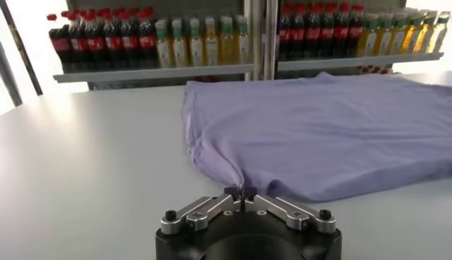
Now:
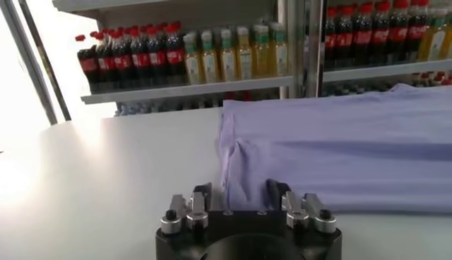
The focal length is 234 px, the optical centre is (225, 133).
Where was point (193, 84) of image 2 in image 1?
[164, 68]
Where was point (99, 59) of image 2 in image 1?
[72, 40]
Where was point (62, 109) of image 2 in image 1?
[34, 85]
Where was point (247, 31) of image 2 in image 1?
[214, 21]
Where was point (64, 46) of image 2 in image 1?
[29, 23]
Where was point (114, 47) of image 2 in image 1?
[87, 29]
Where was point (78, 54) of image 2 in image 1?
[50, 33]
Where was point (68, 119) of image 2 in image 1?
[40, 93]
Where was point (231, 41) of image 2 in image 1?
[199, 30]
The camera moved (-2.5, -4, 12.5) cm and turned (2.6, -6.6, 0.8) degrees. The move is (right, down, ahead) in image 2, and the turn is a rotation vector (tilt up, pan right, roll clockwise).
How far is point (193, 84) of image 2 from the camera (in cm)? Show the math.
Same point in image 1: (164, 68)
Lens distortion: small
Corrected for the turn = (164, 68) rotated by (-2.6, 6.6, -0.8) degrees = (192, 81)
Parallax in y = 81 − 84 = -3 px, too small to triangulate
Estimated depth ≈ 98.0 cm
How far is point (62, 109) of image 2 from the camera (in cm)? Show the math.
Same point in image 1: (34, 85)
Lens distortion: small
Corrected for the turn = (34, 85) rotated by (-2.6, 6.6, -0.8) degrees = (76, 102)
Parallax in x = 76 − 62 = 14 px
Pixels from centre = 76 − 225 = -149 px
Depth = (focal length × move right − pixels from centre × move ahead) ÷ parallax = (234 × (-2.5) − (-149) × 12.5) ÷ 14 = (-585 − (-1862.5)) ÷ 14 = 1277.5 ÷ 14 = 91.2 cm
